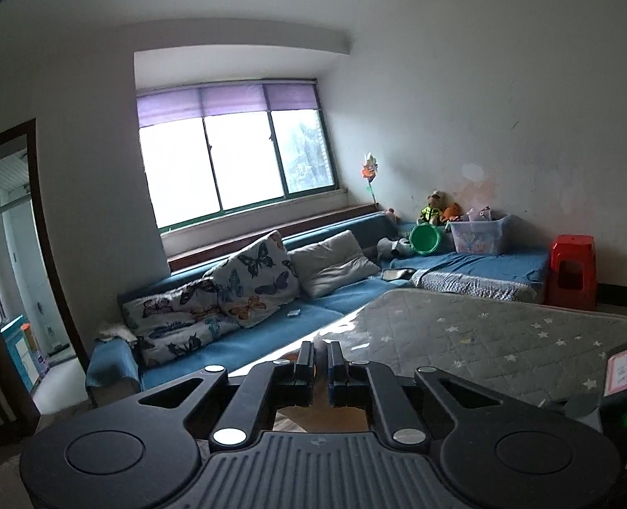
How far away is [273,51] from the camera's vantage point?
2275mm

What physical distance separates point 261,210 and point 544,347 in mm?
2611

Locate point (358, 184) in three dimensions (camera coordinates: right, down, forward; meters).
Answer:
(0.451, -0.715, 3.067)

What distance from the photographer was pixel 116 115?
5.230ft

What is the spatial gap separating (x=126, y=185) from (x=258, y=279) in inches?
42.66

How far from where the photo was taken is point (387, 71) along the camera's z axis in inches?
90.59

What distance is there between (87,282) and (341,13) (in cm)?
300.1

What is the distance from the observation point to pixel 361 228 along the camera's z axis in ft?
8.151

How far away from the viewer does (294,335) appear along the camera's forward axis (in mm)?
1477

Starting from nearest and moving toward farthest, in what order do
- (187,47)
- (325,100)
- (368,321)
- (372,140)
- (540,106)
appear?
(368,321)
(540,106)
(187,47)
(372,140)
(325,100)

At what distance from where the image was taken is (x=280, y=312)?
6.023ft

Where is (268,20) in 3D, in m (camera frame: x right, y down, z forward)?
(-0.403, -2.078, 2.108)

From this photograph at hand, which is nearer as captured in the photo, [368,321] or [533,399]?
[533,399]

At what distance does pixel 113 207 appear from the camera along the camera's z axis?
5.389ft

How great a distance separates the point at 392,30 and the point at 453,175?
4.597ft

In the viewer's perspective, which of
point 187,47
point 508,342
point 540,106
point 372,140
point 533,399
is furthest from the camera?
point 372,140

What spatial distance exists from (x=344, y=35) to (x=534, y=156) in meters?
2.143

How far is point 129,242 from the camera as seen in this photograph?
67.20 inches

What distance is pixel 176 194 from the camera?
252.9cm

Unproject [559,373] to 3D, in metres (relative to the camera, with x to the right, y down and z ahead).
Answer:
(0.370, 0.171, 0.325)

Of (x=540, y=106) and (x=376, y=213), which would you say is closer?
(x=540, y=106)

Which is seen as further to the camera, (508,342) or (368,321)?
(368,321)

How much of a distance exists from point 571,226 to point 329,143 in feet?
8.270
